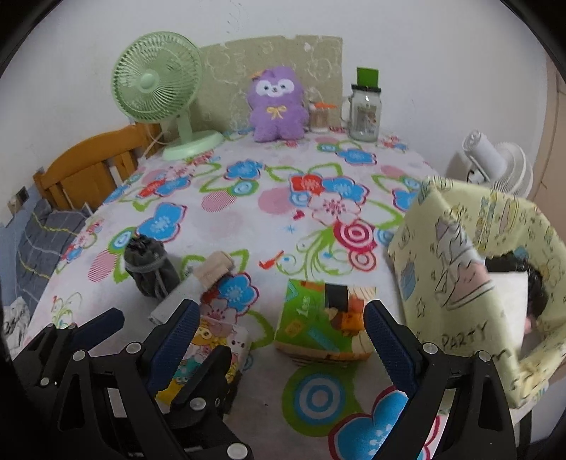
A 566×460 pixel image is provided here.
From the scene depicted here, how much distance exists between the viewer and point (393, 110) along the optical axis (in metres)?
0.502

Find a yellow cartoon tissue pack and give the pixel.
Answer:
(209,350)

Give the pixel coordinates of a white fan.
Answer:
[495, 166]

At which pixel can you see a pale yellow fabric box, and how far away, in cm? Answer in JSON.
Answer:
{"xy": [460, 276], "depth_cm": 8.5}

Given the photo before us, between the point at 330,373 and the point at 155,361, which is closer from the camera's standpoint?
the point at 155,361

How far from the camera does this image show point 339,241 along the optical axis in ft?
0.748

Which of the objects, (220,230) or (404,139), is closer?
(220,230)

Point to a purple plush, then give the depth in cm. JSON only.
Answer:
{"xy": [278, 106], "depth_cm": 42.5}

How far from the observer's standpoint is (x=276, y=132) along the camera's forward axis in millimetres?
454

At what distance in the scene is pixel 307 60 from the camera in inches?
16.85

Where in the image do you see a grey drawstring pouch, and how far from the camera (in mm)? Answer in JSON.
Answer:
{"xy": [149, 269], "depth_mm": 165}

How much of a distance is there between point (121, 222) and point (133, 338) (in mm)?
221

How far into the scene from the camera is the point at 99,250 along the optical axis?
245 millimetres

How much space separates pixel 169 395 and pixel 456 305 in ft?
0.585

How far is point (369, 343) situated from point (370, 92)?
48.7 cm

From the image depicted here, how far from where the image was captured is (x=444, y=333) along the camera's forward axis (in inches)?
3.55

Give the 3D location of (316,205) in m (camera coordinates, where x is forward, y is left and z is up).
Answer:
(0.276, -0.045, 0.047)

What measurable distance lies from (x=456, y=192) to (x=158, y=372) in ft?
0.712

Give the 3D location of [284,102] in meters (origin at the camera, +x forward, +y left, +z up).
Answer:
(0.423, -0.007, 0.319)

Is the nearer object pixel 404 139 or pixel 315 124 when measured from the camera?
pixel 315 124

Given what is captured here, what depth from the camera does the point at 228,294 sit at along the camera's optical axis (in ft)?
0.626

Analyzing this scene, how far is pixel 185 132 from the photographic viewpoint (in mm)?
465

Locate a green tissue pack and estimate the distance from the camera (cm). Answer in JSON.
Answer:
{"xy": [318, 326], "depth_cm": 14.2}
